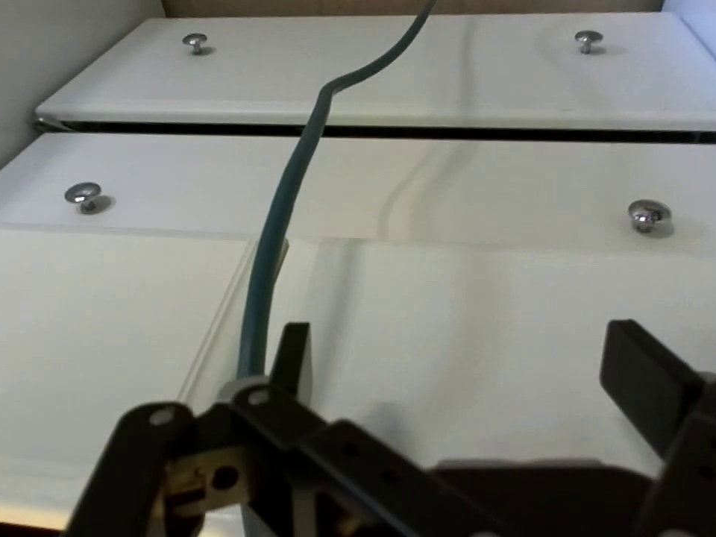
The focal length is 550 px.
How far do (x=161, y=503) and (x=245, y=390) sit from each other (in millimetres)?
30

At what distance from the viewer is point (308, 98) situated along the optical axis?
1.925 feet

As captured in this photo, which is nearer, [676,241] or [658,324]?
[658,324]

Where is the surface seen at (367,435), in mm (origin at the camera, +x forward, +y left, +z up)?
(94, -2, -29)

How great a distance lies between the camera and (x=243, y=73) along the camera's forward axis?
0.642m

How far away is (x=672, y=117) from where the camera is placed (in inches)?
21.15

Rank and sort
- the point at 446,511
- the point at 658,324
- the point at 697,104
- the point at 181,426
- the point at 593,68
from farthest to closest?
the point at 593,68, the point at 697,104, the point at 658,324, the point at 181,426, the point at 446,511

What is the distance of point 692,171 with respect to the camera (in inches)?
19.79

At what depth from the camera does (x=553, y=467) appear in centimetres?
9.6

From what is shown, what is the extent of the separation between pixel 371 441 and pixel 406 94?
1.819 feet

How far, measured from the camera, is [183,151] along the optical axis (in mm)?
556

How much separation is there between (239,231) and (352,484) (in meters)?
0.393

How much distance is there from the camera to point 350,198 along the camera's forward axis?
0.493m

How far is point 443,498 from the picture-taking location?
0.251 feet

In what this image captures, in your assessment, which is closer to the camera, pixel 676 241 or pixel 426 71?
pixel 676 241

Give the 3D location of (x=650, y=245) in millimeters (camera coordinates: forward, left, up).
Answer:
(434, -232, 19)

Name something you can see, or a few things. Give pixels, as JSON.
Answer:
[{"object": "dark-green cable", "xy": [294, 179]}]

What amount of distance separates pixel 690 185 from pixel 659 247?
100mm
